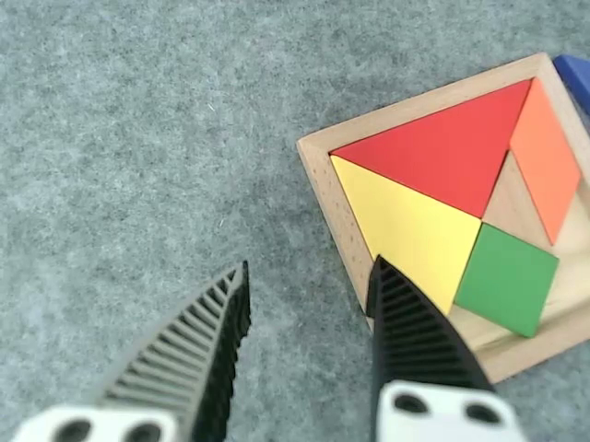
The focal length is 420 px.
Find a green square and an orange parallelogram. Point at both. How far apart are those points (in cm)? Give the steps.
Green square: pixel (508, 275), depth ≈ 16.1 cm
Orange parallelogram: pixel (543, 156), depth ≈ 16.8 cm
Offset across the image ≈ 5.0 cm
Depth offset = 16.8 - 16.1 = 0.7 cm
Total distance = sqrt(offset across the image^2 + depth offset^2) = sqrt(5.0^2 + 0.7^2) = 5.0 cm
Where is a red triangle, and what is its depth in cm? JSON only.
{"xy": [443, 148], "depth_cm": 16.6}
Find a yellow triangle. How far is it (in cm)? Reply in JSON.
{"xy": [406, 230], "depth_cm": 16.1}
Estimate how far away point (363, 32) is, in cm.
18.0
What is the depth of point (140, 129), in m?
0.17
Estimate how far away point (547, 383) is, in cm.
16.3
